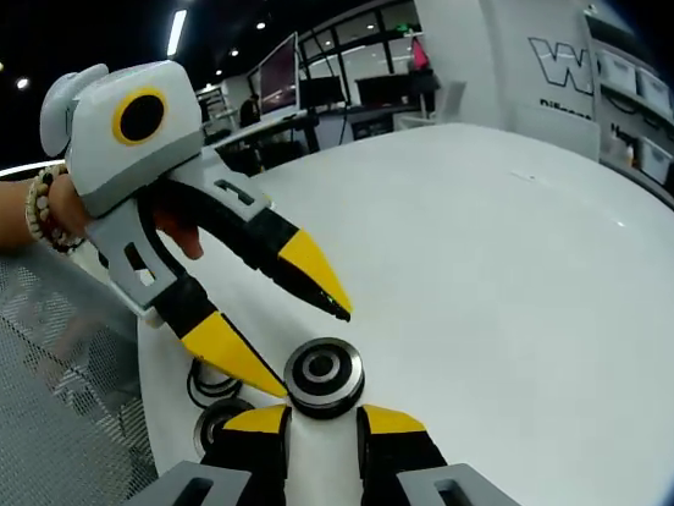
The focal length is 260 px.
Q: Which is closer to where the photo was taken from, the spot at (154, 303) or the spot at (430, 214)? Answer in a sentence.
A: It looks like the spot at (154, 303) is nearer.
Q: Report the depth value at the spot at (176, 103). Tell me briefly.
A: Estimated at 3.6 inches.
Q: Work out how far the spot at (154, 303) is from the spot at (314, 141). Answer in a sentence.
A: It's about 30.0 inches.
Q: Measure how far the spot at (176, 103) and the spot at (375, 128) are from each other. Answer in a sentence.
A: That's roughly 80.5 inches.
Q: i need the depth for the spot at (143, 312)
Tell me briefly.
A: About 3.3 inches from the camera.
